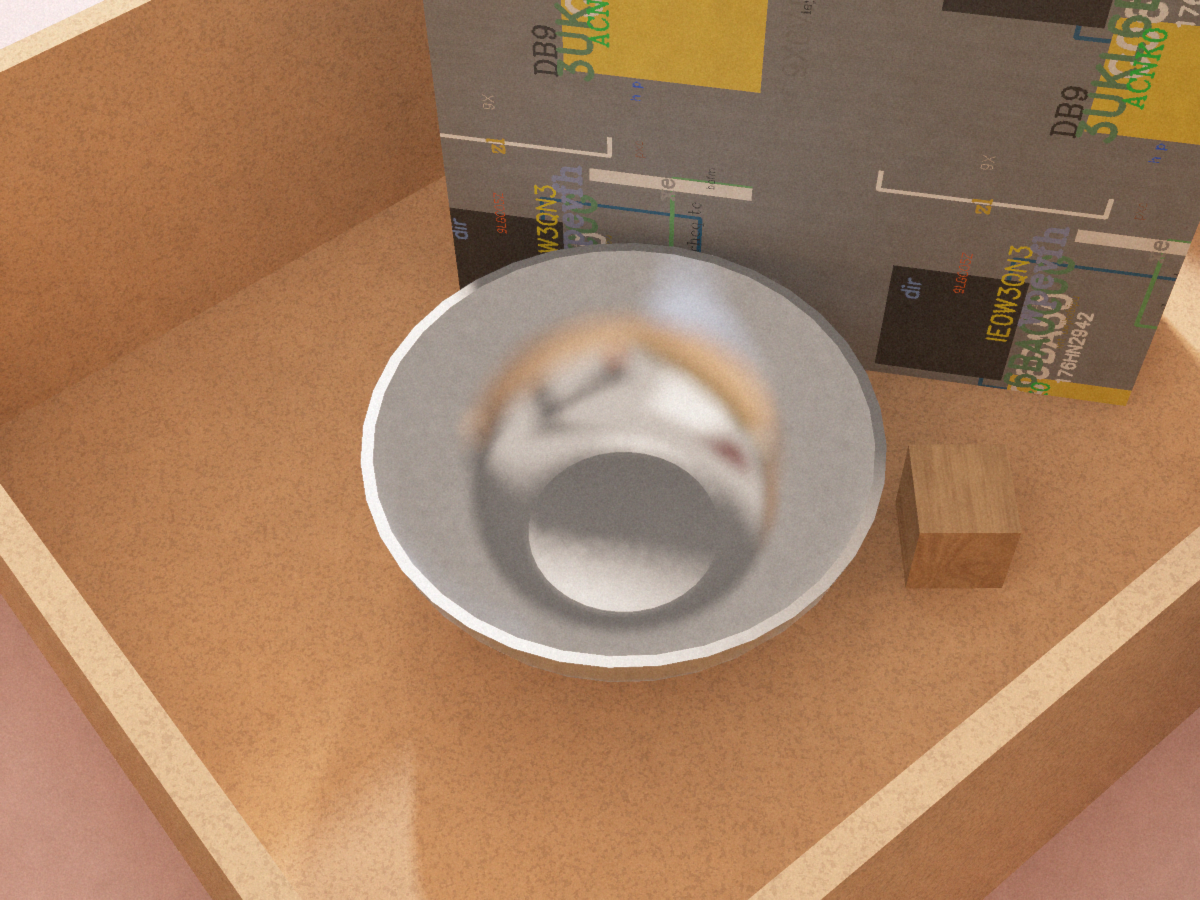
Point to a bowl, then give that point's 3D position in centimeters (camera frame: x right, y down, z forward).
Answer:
(623, 460), at (0.7, 0.3, 48.4)

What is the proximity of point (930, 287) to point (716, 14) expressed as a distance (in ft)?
0.363

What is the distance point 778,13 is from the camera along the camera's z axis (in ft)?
1.325

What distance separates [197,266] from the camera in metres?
0.511

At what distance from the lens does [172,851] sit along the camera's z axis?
1.384 ft

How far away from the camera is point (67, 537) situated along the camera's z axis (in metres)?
0.476

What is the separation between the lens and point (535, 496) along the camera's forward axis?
0.477 meters

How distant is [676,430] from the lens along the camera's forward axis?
48.8 centimetres

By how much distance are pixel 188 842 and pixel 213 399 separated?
0.190m

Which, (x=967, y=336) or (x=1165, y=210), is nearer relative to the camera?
(x=1165, y=210)

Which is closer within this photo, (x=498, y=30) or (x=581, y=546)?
(x=498, y=30)

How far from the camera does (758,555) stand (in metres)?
0.460

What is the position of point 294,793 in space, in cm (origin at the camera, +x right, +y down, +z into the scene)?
(-8.0, 9.0, 42.8)

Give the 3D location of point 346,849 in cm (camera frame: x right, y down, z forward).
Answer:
(-6.5, 10.2, 41.8)

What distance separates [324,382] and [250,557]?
0.066m

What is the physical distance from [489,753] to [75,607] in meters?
0.140

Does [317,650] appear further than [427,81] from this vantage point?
No

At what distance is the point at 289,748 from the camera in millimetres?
435
